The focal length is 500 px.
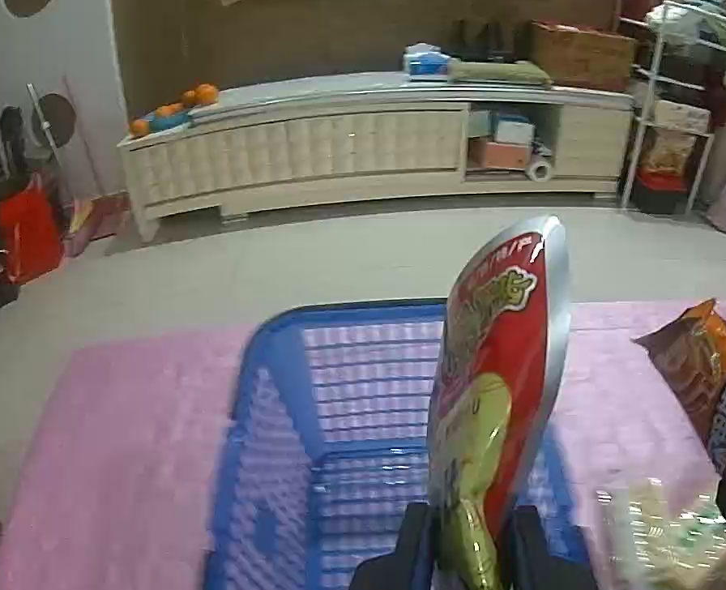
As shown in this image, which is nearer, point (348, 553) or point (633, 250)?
point (348, 553)

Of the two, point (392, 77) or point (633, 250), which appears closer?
point (633, 250)

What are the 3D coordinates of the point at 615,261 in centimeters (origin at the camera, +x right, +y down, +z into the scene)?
(75.1, -12.4, 137.1)

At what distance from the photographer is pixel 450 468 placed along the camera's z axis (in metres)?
0.104

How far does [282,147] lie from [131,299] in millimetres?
645

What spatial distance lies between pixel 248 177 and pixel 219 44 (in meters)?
0.571

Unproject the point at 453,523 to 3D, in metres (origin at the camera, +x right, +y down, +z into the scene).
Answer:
(0.018, 0.048, 0.095)

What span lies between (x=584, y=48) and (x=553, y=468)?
1616 mm

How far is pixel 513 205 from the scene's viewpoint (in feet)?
5.402

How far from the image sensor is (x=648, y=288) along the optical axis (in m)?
1.263

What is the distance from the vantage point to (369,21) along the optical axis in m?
1.607

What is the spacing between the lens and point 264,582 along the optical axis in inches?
9.36

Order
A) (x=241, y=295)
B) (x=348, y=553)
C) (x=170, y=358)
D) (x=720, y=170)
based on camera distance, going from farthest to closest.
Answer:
(x=720, y=170) > (x=241, y=295) > (x=170, y=358) > (x=348, y=553)

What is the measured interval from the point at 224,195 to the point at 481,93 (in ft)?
2.872

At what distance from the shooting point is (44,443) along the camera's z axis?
16.91 inches

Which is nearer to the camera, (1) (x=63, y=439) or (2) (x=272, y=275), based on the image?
(1) (x=63, y=439)

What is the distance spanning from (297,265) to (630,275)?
0.971 m

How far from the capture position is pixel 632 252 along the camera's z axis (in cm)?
140.8

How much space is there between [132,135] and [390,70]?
926 millimetres

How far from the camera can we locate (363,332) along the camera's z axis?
344mm

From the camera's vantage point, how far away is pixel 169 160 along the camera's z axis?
1509mm

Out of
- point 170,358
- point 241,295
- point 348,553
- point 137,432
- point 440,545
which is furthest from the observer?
point 241,295

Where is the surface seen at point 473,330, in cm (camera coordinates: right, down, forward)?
(2.6, 0.8, 11.7)
